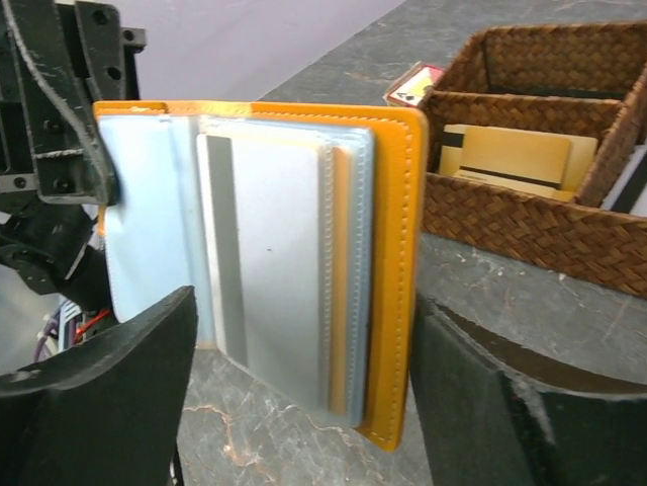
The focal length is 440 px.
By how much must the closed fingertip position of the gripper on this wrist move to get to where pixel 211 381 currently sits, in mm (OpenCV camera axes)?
(-93, 108, 241)

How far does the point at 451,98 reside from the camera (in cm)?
38.2

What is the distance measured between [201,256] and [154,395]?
0.067 metres

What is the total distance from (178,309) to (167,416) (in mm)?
29

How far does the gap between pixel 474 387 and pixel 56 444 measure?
0.241ft

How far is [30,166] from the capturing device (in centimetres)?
23.2

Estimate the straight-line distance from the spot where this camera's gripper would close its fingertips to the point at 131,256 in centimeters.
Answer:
8.2

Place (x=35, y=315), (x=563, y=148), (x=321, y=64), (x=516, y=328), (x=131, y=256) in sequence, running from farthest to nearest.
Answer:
1. (x=321, y=64)
2. (x=35, y=315)
3. (x=563, y=148)
4. (x=516, y=328)
5. (x=131, y=256)

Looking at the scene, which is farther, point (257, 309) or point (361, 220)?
point (257, 309)

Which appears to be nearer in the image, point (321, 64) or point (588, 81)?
point (588, 81)

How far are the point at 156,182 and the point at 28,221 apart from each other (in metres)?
0.324

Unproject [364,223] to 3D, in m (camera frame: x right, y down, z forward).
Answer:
(0.010, -0.005, 0.113)

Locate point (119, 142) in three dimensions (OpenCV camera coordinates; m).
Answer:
(-0.081, -0.040, 0.168)

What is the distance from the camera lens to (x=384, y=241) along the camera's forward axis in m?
0.115

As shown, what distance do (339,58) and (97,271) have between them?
1.502 feet

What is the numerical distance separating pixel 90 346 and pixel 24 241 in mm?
383

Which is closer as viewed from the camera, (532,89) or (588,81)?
(588,81)

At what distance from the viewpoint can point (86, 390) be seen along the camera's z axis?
0.071 m

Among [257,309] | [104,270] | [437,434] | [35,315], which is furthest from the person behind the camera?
[35,315]

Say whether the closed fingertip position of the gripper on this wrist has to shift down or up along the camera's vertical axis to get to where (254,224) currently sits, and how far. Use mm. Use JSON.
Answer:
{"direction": "up", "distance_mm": 23}

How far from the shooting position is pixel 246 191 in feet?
0.437

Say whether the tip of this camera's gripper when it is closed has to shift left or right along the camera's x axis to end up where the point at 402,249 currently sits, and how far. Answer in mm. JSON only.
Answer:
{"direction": "right", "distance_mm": 29}

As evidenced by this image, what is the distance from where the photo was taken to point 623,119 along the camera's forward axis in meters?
0.296

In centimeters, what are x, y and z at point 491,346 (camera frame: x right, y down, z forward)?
(3.5, 2.2, 9.3)

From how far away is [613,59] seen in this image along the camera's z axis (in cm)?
37.6

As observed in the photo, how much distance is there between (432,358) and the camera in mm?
115

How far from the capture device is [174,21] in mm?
645
